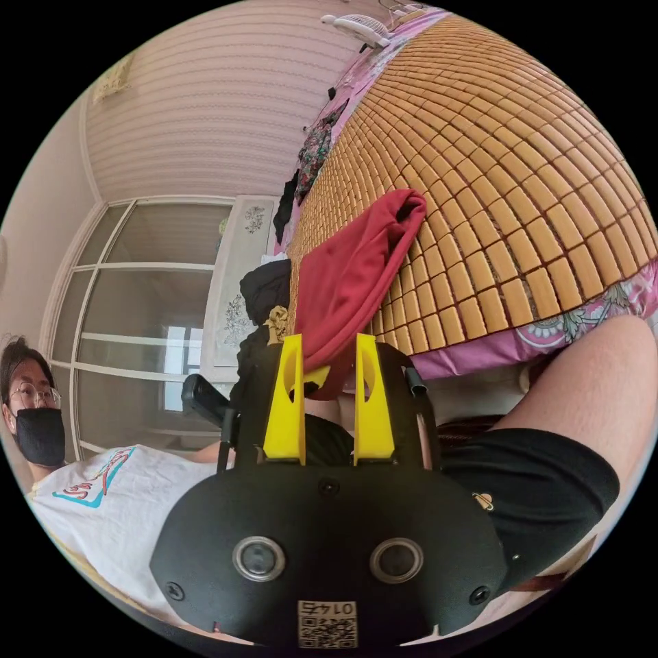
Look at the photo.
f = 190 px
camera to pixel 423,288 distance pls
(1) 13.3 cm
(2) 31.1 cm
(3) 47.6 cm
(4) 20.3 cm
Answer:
4
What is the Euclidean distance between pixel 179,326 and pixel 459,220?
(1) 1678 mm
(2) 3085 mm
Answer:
1
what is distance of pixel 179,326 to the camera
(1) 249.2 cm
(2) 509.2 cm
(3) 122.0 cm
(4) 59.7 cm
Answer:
3
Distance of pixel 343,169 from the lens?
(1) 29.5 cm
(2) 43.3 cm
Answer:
2
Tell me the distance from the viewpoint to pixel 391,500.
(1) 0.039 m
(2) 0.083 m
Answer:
1
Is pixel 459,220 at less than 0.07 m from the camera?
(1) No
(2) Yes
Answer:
1
